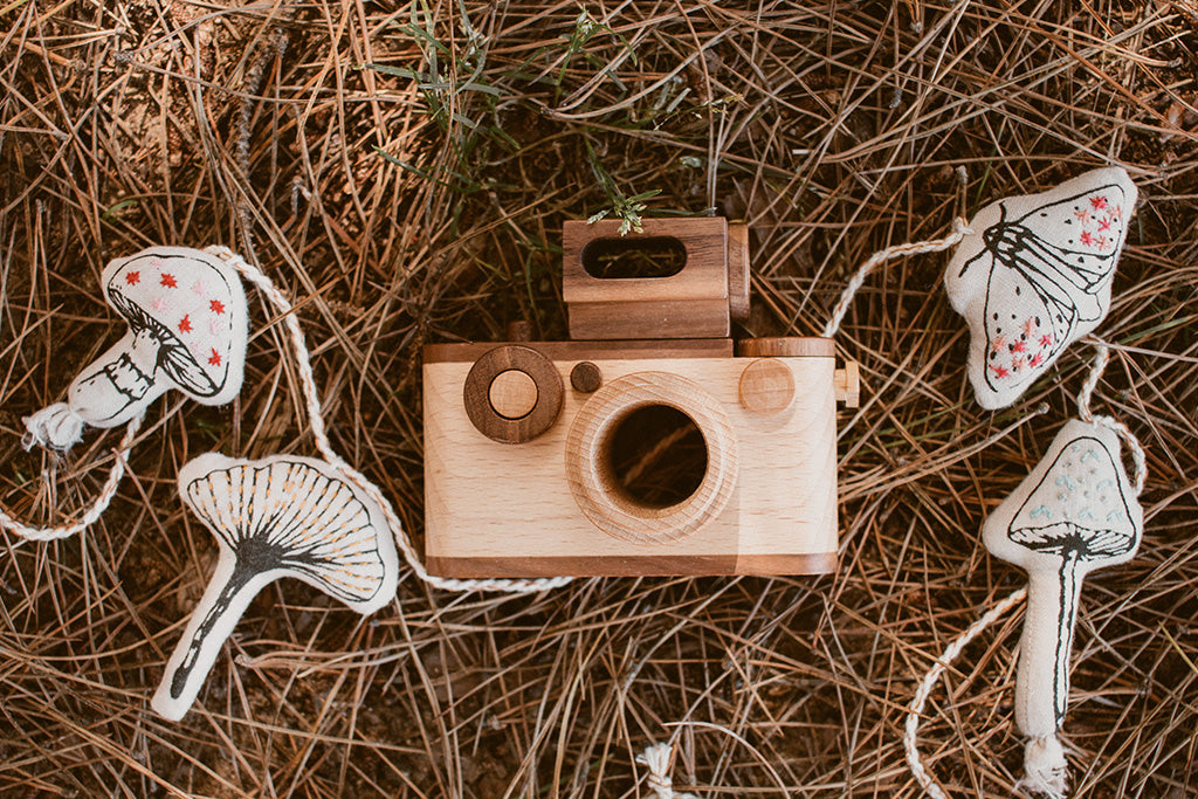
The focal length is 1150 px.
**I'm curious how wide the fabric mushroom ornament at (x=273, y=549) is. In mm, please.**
76

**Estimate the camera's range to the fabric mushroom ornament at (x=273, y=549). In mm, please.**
378

